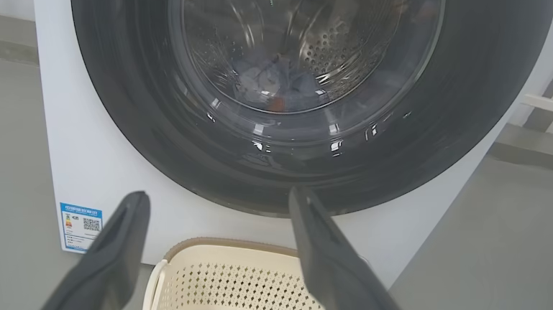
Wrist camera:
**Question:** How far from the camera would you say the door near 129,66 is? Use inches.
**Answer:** about 14.3 inches

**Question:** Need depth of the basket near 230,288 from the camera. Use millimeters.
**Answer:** about 569 millimeters

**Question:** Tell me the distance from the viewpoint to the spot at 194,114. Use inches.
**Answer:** about 16.7 inches

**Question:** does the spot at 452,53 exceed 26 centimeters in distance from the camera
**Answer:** yes

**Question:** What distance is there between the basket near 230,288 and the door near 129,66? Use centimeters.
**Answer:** about 38.2 centimeters

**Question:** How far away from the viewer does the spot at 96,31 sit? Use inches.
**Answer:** about 13.3 inches

